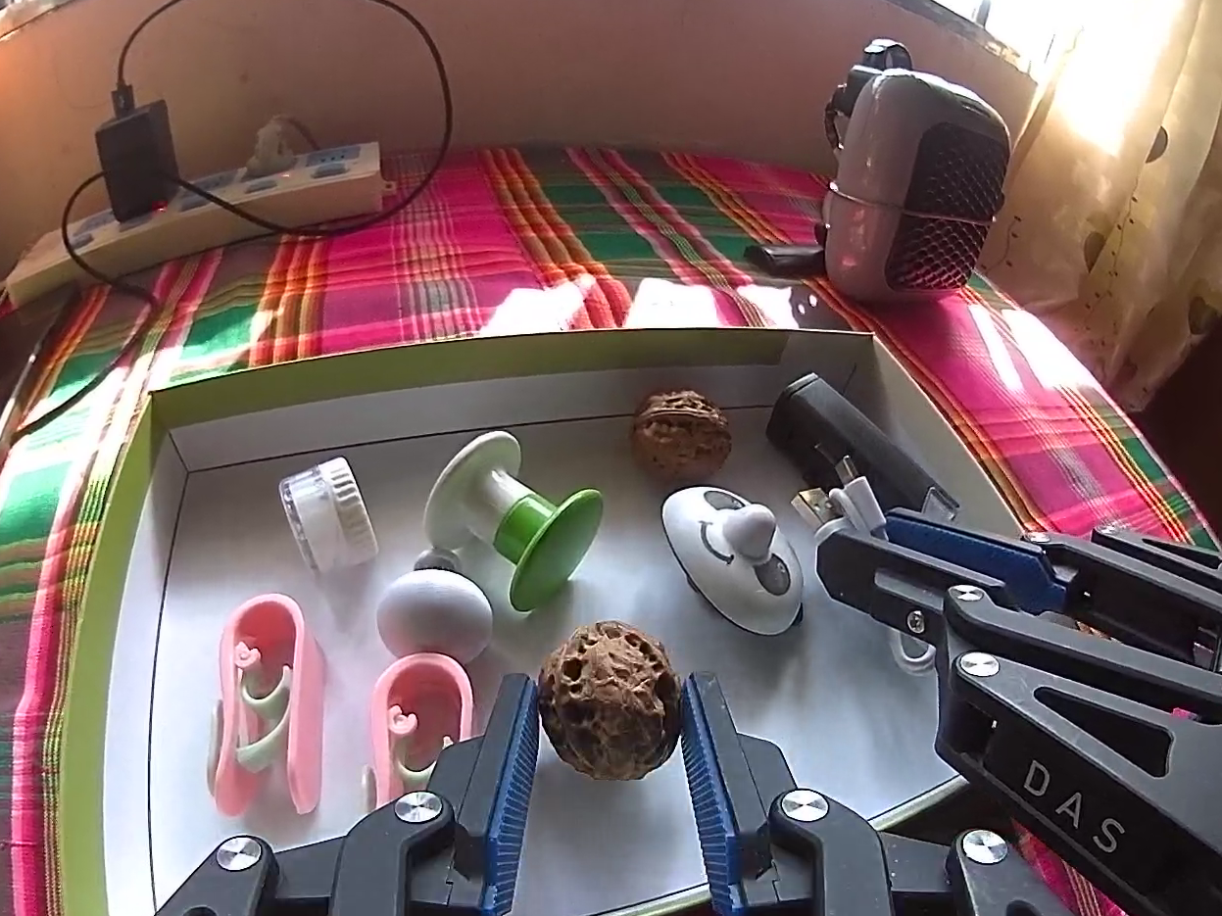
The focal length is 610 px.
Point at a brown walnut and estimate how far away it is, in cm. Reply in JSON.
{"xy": [610, 712], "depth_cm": 10.7}
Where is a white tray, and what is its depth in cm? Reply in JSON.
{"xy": [147, 656], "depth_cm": 11.9}
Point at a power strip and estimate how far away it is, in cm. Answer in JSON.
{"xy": [216, 211], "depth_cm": 24.5}
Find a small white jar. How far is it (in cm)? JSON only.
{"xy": [328, 514], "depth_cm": 13.0}
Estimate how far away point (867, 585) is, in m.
0.14
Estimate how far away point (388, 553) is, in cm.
15.5
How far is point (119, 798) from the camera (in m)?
0.09
